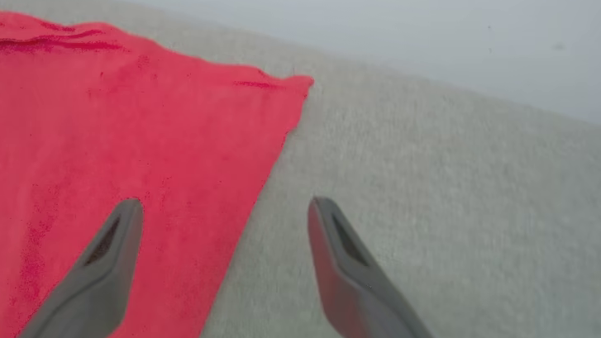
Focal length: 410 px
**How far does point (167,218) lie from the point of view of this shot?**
0.215 meters

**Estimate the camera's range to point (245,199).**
0.230 meters

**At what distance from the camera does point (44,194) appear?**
0.207 meters

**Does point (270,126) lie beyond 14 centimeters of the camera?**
yes

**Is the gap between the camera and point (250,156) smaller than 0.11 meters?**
no

